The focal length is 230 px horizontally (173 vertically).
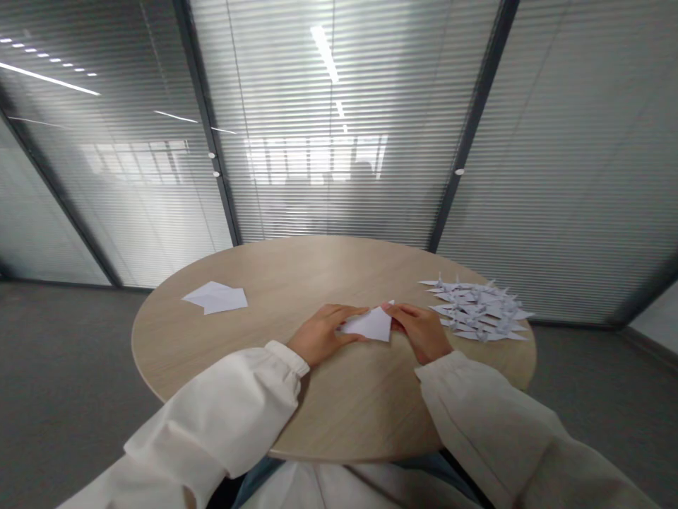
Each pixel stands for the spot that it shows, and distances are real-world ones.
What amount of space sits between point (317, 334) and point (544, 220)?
4.725ft

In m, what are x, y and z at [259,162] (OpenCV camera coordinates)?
(-2.753, -4.203, 7.525)

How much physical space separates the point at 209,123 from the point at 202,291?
103.8 cm

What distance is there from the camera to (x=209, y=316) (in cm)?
43.4

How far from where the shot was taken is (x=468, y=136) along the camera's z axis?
963 millimetres

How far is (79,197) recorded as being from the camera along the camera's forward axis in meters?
1.268

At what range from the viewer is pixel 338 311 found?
1.097 feet

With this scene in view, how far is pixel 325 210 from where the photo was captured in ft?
8.160

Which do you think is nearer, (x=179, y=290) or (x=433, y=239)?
(x=179, y=290)

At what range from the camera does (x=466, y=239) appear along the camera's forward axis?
1.240 meters

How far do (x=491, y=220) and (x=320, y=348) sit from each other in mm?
1249

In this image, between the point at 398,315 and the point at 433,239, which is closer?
the point at 398,315

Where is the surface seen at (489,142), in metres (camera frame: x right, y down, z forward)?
(0.592, -0.597, 0.982)

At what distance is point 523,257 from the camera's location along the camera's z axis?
130.8 centimetres

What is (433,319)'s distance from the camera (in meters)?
0.341

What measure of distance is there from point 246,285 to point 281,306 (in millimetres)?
134

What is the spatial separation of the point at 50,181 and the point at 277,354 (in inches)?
80.63

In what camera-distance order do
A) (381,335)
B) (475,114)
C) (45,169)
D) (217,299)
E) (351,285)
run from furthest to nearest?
(45,169) → (475,114) → (351,285) → (217,299) → (381,335)

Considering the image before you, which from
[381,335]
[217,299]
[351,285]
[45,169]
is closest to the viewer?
[381,335]

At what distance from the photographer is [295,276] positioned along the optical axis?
601 mm

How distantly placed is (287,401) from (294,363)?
49mm

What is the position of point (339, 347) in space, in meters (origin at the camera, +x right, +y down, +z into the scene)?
(-0.002, 0.170, 0.313)

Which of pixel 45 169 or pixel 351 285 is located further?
pixel 45 169
